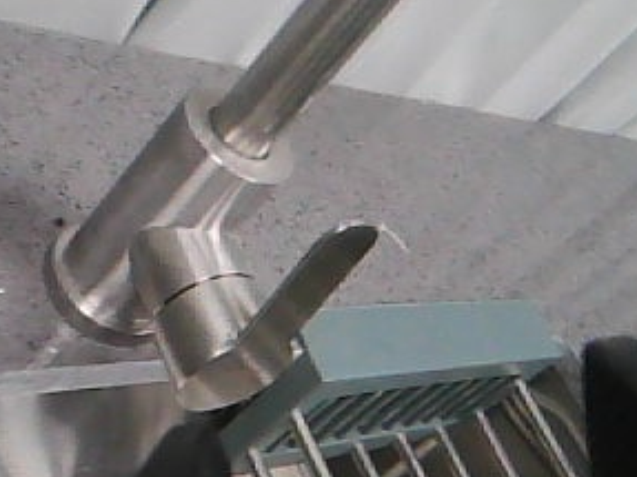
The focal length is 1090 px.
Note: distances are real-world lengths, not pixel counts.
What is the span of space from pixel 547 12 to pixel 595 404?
59.5 centimetres

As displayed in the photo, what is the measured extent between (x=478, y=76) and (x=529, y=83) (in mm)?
49

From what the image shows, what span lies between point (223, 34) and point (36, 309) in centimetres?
23.0

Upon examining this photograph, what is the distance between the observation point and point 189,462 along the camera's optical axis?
0.108m

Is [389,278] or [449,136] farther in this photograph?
[449,136]

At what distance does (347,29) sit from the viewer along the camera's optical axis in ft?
1.077

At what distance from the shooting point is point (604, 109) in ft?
2.743

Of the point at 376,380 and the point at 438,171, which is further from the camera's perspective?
the point at 438,171

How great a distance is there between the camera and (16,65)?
42.9cm

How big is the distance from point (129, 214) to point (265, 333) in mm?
62

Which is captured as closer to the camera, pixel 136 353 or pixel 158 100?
pixel 136 353

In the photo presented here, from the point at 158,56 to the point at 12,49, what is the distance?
0.075 metres

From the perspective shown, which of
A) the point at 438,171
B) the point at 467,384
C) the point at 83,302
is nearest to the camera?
the point at 83,302

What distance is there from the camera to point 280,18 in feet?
1.822

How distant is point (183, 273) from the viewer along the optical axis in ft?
1.110

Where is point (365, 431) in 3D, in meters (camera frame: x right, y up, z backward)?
(0.022, -0.090, -0.508)

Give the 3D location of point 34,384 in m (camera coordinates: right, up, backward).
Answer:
(-0.092, -0.047, -0.354)

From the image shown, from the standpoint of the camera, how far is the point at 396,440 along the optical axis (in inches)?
20.15

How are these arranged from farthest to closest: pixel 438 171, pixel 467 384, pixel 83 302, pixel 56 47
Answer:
pixel 438 171, pixel 467 384, pixel 56 47, pixel 83 302

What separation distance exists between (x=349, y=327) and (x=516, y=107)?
1.093 feet

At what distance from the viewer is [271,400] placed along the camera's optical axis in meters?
0.450

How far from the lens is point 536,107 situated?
0.771m

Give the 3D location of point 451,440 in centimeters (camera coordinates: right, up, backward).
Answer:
(6.6, -10.0, -53.8)
